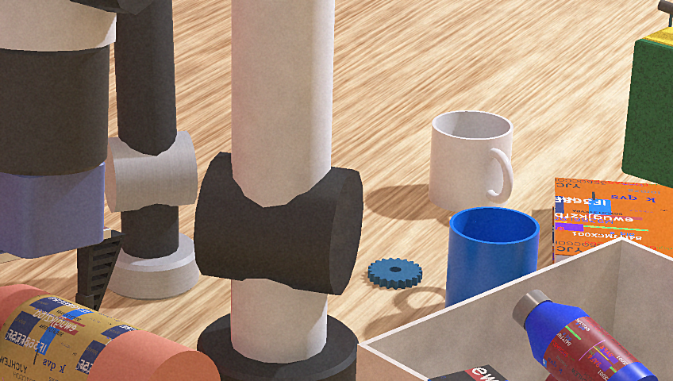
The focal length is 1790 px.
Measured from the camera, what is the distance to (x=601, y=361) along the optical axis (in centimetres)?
129.0

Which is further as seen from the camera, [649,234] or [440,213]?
[440,213]

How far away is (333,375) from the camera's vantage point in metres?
1.447

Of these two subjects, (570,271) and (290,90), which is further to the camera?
(570,271)

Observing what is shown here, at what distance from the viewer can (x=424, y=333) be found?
135.0cm

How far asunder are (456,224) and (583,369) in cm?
33.3

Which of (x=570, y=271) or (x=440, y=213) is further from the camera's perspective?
(x=440, y=213)

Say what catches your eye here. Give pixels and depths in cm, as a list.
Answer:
- gear (394, 273): 167.4 cm

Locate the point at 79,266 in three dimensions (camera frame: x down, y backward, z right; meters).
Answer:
(0.043, -1.008, -0.144)

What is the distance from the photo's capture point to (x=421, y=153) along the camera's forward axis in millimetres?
1971

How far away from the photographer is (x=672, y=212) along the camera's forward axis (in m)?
1.760

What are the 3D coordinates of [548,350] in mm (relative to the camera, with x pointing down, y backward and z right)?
(117, -1315, 155)

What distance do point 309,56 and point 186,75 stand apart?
0.847 meters

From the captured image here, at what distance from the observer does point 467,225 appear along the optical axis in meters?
1.617

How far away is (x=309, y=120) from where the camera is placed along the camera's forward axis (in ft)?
4.513

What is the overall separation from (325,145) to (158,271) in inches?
11.09

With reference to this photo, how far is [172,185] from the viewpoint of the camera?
5.235 feet

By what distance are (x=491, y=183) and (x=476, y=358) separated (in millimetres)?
439
